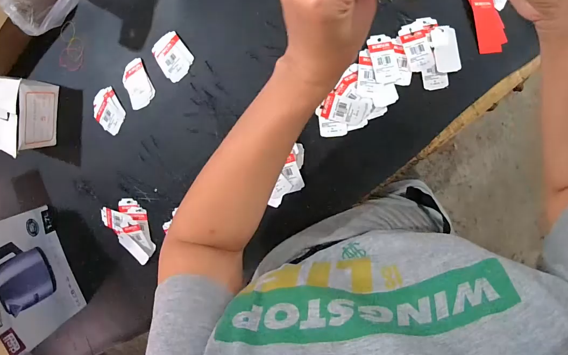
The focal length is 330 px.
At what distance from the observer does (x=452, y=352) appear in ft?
0.574

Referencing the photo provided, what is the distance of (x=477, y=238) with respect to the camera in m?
1.153

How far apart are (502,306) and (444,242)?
0.085 m

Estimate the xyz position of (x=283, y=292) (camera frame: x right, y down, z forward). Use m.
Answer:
(-0.003, 0.092, 0.254)

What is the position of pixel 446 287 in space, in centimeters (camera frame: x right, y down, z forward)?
(11.9, 9.0, 22.3)

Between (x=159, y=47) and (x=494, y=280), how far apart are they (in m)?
0.462

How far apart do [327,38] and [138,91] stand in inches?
12.78

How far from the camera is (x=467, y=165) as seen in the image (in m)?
1.097

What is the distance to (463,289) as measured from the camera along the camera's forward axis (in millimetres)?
214

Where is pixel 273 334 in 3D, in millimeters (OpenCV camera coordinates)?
(-12, 114, 220)

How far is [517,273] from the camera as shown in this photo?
0.196 meters

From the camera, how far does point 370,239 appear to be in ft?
1.009

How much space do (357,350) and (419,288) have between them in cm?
7.4

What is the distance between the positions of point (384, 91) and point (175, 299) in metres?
0.310

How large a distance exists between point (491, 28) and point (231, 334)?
0.425 meters

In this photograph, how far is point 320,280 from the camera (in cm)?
26.2

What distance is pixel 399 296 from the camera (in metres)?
0.235

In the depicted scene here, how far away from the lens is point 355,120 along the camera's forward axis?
0.379 metres
